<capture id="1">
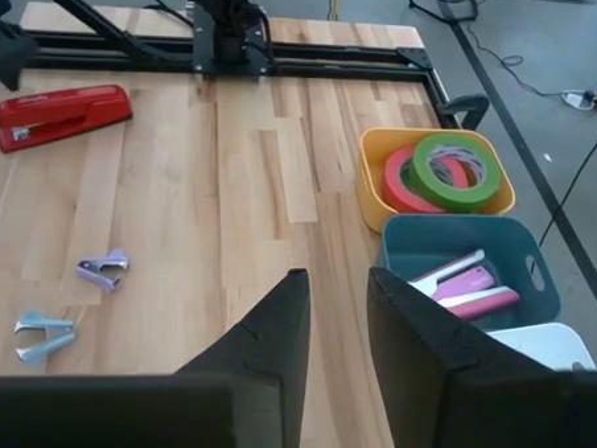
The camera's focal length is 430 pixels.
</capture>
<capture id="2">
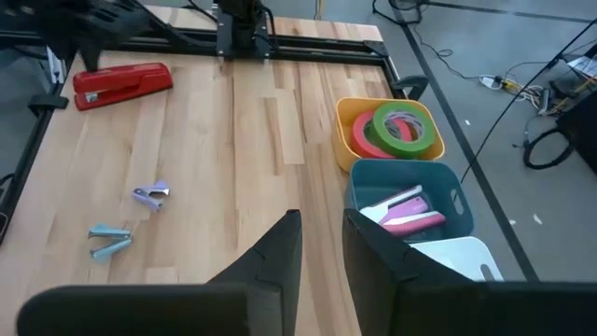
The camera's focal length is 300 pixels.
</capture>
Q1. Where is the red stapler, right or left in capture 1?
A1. left

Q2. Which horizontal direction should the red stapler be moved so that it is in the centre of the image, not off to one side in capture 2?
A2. right

